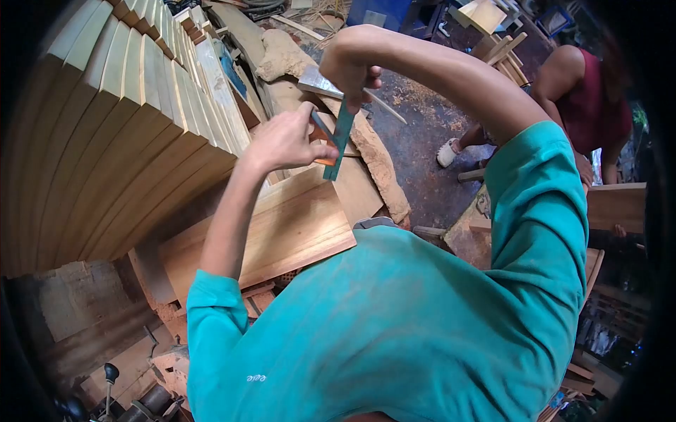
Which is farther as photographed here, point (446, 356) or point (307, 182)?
point (307, 182)

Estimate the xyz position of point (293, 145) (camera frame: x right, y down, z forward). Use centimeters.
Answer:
(-5.6, -8.4, 26.6)

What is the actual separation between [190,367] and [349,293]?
0.941ft

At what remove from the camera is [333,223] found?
47.3 centimetres

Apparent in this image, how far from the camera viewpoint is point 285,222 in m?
0.471

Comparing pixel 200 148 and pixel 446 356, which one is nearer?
pixel 446 356

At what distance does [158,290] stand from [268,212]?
0.472m

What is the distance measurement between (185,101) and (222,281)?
0.991 feet

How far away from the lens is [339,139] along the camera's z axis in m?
0.343

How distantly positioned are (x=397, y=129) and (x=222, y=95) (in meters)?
1.178

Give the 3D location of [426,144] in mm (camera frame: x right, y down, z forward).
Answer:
(619, -468, 1388)

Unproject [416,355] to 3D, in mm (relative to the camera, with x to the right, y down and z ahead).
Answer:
(83, 147, 177)

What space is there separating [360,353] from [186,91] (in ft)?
1.586

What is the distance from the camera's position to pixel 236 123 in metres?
0.500

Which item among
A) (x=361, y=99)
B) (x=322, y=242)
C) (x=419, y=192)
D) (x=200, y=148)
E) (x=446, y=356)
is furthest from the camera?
(x=419, y=192)

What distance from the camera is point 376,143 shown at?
110.8 cm

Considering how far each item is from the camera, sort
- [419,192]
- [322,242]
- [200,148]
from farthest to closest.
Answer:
[419,192], [322,242], [200,148]

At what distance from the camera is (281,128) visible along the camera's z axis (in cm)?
26.0

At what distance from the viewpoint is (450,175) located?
55.19 inches

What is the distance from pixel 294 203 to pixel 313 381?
1.186 feet

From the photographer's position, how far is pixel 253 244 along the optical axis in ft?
1.516

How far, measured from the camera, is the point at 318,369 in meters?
0.198
